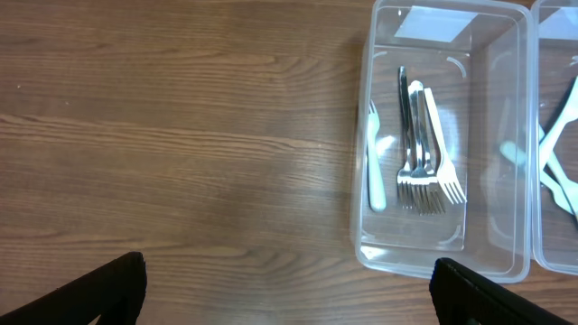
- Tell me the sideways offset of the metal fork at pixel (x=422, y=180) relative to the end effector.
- Best guess: 7.2 inches to the right.
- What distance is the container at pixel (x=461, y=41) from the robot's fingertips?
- It's 17.5 inches.
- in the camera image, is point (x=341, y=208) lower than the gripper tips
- No.
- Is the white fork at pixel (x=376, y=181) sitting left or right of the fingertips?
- Right for the white fork at pixel (x=376, y=181).
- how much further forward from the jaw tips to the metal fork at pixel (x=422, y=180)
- 11.2 inches from the fingertips.
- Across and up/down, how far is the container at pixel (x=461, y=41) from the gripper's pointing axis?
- To center the container at pixel (x=461, y=41) on the tool axis, the gripper moves 9.4 inches to the right and 1.8 inches up.
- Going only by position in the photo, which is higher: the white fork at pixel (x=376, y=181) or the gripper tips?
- In the photo, the white fork at pixel (x=376, y=181) appears higher than the gripper tips.
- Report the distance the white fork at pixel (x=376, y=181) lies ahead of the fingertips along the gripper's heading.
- 11.1 inches forward.
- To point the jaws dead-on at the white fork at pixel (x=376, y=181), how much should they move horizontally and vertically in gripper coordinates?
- It's 4.6 inches to the right and 5.0 inches down in the gripper's frame.
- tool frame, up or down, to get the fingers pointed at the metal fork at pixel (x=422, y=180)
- Shift down.
